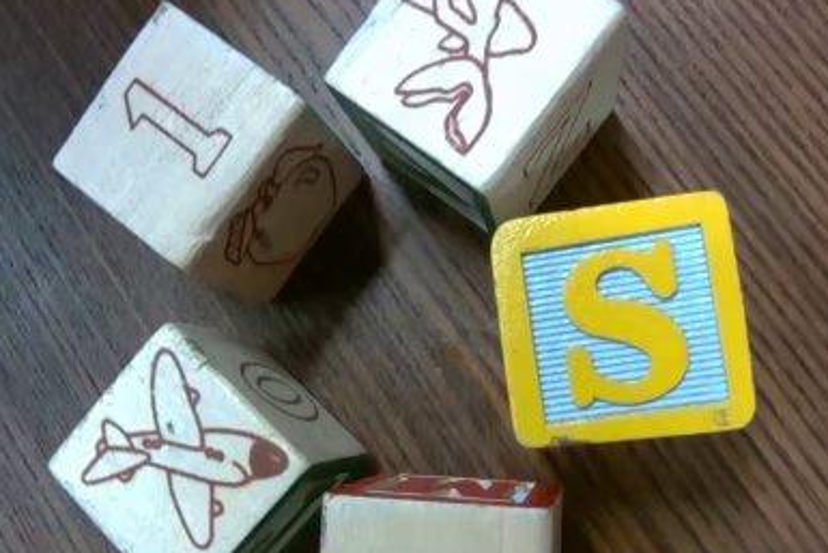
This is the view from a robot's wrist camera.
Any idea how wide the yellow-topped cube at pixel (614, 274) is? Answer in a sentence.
The physical width of the yellow-topped cube at pixel (614, 274) comes out to 2.9 cm.
